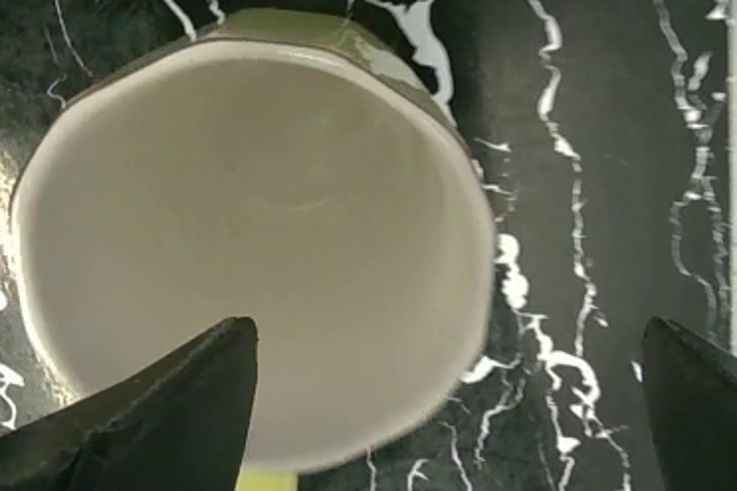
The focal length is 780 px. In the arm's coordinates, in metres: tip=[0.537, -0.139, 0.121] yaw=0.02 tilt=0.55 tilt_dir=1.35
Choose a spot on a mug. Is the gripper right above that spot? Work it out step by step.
Mug: pixel (270, 173)
Going straight down, the gripper lands at: (446, 333)
Offset right in the image ≈ -0.041 m
Offset up in the image ≈ 0.007 m
Image right, in the arm's axes = (cos(yaw), sin(yaw)) = (cos(0.02), sin(0.02)) = (1.000, 0.020)
Image up, in the arm's axes = (-sin(yaw), cos(yaw)) = (-0.020, 1.000)
Move = offset right × image right + offset up × image up = -0.041 × (1.000, 0.020) + 0.007 × (-0.020, 1.000) = (-0.041, 0.006) m
Goal = tip + move = (0.537, -0.139) + (-0.041, 0.006) = (0.496, -0.133) m
Length of the move = √((-0.041)² + 0.006²) = 0.041 m
Lined up (within 0.02 m)? 0.041 ≥ 0.02, so no
